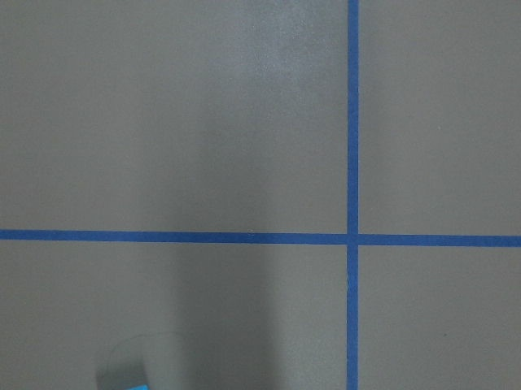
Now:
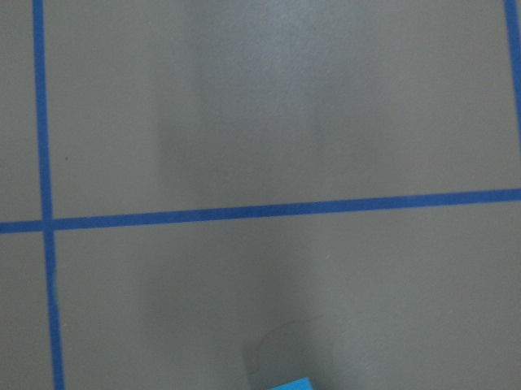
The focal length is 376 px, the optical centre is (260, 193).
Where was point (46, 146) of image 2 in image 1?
out of view
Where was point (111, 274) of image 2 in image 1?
out of view
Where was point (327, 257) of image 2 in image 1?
[173, 283]
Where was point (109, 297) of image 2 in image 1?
out of view
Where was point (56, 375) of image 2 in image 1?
out of view
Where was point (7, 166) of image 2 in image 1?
out of view
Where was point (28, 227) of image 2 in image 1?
out of view
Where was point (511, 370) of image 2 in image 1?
out of view
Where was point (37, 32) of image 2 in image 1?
out of view
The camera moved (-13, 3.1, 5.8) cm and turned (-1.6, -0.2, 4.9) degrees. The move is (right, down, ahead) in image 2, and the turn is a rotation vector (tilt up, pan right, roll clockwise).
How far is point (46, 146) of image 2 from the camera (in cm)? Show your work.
Same point in image 1: out of view, so can't triangulate
Depth by eye ≈ 33.0 cm
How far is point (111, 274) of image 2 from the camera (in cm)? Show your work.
Same point in image 1: out of view, so can't triangulate
Depth by eye ≈ 32.4 cm
